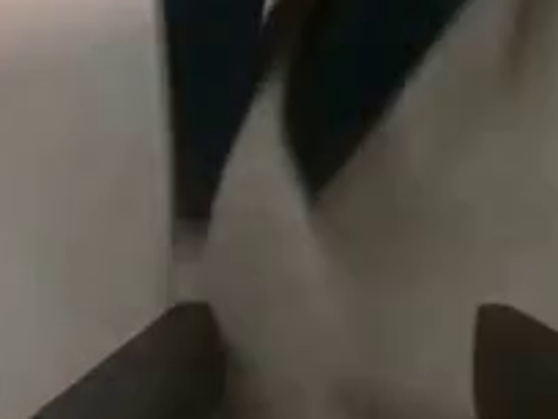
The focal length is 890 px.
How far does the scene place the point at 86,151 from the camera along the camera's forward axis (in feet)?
0.749

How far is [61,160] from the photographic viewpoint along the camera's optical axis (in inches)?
8.90

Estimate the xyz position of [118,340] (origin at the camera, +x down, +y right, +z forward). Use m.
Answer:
(0.031, -0.039, 0.213)

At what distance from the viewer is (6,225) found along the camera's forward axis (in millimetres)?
216

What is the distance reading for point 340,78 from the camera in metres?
0.094

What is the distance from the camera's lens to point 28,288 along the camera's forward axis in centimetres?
21.2

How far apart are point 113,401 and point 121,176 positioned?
15.7 centimetres

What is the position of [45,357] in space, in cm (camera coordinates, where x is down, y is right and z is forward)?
(3.5, -5.5, 20.8)

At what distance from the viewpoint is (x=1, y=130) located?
225 millimetres

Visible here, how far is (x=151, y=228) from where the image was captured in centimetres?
22.5

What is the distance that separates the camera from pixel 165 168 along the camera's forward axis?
23.2 centimetres

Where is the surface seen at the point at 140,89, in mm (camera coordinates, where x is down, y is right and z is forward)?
(-33, -37, 239)

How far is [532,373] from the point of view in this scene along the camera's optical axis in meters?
0.089

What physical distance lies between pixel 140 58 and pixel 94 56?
1.3 centimetres

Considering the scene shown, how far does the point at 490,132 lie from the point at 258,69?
16.6 centimetres
